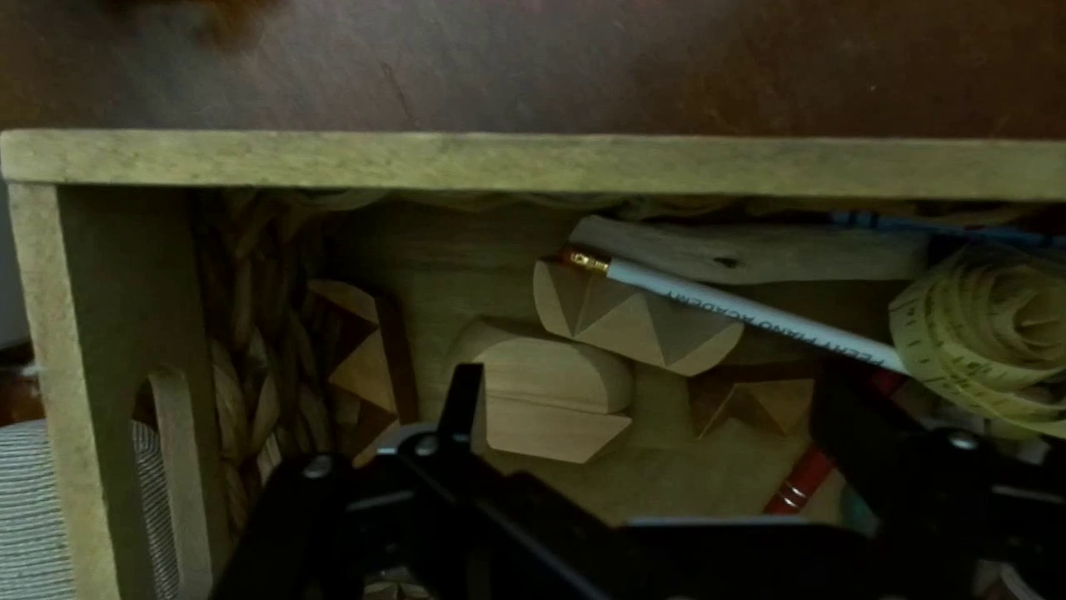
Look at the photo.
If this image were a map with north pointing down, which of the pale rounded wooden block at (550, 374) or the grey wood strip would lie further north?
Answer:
the pale rounded wooden block
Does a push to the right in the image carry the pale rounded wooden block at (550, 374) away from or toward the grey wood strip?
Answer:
toward
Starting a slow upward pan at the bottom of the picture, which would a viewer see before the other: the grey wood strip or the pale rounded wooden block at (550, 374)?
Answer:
the pale rounded wooden block
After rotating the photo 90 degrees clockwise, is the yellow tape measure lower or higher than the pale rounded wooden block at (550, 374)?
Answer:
lower
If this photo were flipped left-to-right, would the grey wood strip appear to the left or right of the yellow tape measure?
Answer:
right
